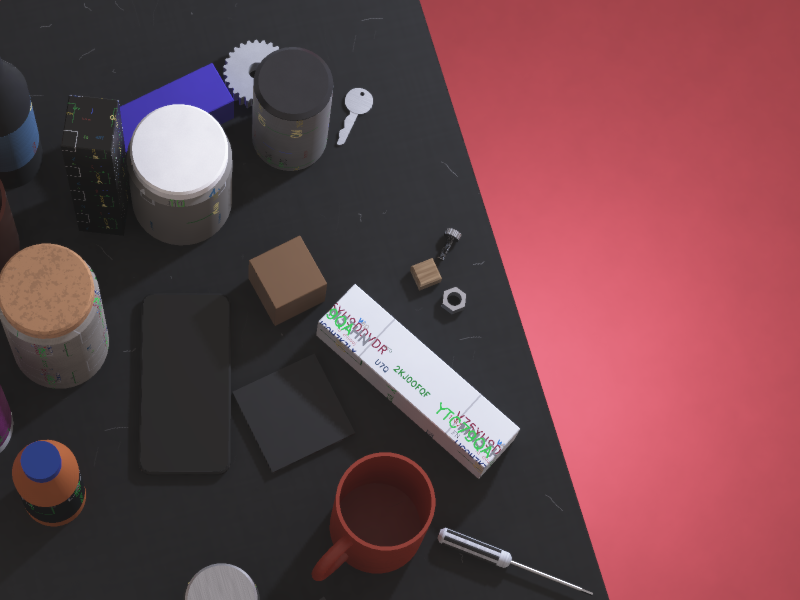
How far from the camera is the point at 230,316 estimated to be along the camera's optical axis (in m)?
1.701

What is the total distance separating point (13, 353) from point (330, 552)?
1.030ft

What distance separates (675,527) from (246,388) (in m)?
0.906

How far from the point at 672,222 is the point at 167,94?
1.001 m

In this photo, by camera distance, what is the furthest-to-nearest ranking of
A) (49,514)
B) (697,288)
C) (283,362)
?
(697,288) > (283,362) > (49,514)

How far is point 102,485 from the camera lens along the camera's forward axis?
5.429ft

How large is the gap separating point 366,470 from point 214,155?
28.3 centimetres

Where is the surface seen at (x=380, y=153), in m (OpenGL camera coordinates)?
(-0.017, 0.129, -1.765)

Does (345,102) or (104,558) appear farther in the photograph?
(345,102)

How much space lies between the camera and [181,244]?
1716 mm

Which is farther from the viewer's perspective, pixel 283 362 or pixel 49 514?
pixel 283 362

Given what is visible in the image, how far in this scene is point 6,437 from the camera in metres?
1.643

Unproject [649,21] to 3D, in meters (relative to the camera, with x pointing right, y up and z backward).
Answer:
(0.330, 0.368, -2.641)

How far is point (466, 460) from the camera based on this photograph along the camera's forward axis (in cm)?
166.5

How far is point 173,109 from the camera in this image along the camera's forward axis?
163.2 cm

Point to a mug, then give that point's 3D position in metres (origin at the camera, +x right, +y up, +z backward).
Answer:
(378, 515), at (-0.018, -0.179, -1.661)

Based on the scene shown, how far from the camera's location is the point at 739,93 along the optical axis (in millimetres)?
2620

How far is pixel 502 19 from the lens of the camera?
2.625 metres

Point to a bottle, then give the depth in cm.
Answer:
(49,482), 153.9 cm
